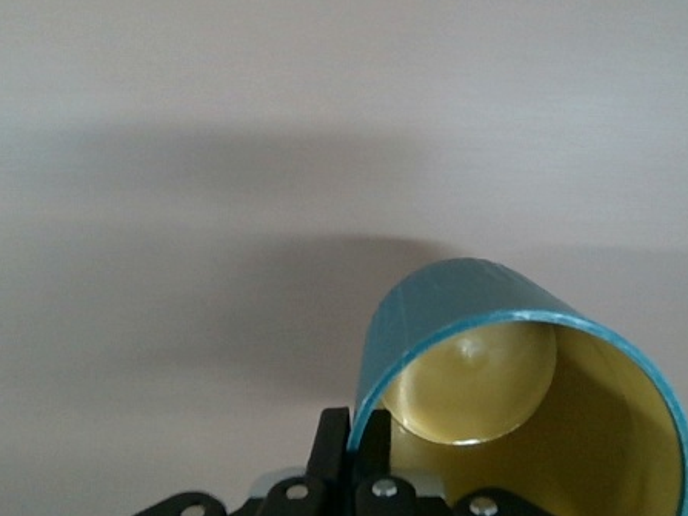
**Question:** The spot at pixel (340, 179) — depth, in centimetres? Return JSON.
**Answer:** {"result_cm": 28.1}

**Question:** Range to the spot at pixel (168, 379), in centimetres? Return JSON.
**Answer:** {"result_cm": 31.0}

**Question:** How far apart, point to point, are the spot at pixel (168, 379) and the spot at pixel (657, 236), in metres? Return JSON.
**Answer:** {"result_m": 0.249}

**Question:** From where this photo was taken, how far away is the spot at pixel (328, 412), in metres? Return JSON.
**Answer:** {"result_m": 0.161}

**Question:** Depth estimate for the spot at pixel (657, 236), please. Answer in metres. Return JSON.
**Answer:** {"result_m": 0.268}

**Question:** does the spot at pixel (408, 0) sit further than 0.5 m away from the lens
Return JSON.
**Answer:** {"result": false}

